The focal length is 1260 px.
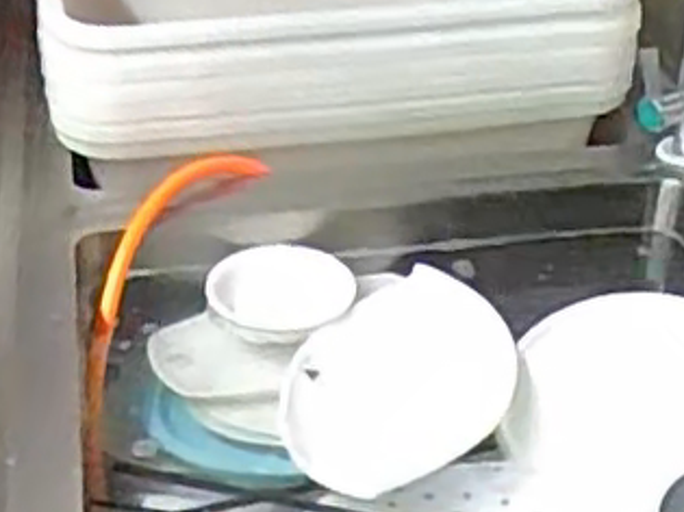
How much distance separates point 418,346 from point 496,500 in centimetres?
13.9

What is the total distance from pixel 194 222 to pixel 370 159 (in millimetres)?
158

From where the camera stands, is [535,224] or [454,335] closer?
[454,335]

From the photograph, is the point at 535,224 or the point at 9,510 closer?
the point at 9,510

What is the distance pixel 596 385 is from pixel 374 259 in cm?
22.0

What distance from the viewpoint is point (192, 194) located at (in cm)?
101.1

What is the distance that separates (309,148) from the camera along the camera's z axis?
1.058 meters

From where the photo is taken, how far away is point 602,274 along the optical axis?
41.31 inches

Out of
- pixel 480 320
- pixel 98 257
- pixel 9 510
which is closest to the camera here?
pixel 9 510

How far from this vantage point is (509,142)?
1100 mm

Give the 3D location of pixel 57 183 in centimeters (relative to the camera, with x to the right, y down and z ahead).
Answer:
(-23.7, -6.1, 104.9)

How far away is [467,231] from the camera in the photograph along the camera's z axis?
103.7 cm

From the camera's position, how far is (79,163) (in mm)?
1071

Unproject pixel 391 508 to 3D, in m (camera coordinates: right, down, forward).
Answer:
(0.031, 0.158, 0.791)

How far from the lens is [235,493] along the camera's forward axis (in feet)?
2.663

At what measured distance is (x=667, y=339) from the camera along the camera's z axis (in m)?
0.913

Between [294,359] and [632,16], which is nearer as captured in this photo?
[294,359]

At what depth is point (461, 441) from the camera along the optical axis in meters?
0.830

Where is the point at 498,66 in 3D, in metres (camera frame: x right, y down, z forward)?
(0.135, -0.164, 1.085)

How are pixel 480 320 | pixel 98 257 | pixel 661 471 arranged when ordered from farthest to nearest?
pixel 98 257 > pixel 480 320 > pixel 661 471

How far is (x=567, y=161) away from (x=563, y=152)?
12mm

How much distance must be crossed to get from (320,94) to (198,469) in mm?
356

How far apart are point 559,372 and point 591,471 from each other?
9.8 centimetres
